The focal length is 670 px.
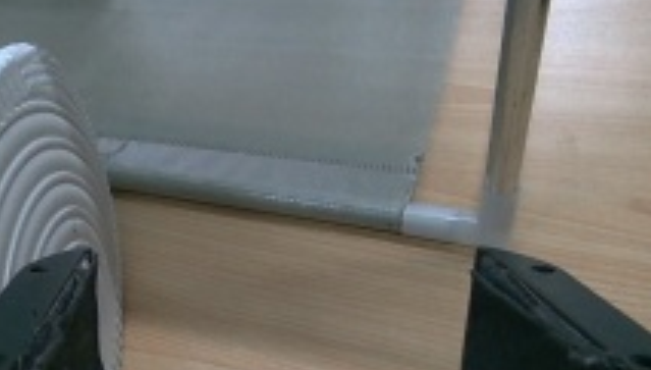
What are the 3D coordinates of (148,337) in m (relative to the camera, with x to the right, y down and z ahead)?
(-0.059, 0.051, 0.214)

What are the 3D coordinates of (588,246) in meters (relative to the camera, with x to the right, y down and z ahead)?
(0.086, 0.021, 0.234)

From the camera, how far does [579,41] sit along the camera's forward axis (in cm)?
31.4

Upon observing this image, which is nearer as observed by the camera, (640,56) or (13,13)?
(640,56)

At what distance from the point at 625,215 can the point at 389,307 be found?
8.8 cm

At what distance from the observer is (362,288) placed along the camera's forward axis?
22.5 centimetres

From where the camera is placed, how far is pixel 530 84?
0.189 metres

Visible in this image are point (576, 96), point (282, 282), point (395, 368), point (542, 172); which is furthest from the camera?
point (576, 96)

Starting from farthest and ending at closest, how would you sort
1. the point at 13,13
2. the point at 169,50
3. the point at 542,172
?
the point at 13,13
the point at 169,50
the point at 542,172

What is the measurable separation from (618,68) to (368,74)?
0.332 feet

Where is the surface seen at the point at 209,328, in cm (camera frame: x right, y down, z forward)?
(-3.9, 4.8, 21.6)

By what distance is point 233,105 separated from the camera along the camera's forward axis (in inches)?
11.63

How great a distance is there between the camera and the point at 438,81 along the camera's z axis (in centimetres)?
29.8

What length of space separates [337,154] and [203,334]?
0.093 m

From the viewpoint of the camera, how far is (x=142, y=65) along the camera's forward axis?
1.058 feet

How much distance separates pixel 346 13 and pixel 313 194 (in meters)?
0.126

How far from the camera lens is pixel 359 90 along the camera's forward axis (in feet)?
0.976

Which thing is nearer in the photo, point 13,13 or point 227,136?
point 227,136

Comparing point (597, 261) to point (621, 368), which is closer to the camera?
point (621, 368)

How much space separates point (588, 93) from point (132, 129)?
189 mm

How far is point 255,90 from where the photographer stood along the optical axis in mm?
302

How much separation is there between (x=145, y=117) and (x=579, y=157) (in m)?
0.177

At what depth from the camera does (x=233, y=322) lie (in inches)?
8.56
